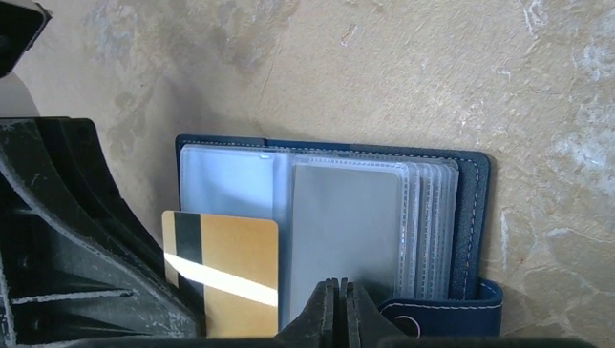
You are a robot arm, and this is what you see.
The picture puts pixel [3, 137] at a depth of 17.8 centimetres.
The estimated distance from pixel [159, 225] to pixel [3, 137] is 11.2 centimetres.
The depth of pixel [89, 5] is 33.6 centimetres.
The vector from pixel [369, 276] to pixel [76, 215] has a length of 13.0 centimetres.
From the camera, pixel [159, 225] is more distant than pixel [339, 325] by 17.4 centimetres.
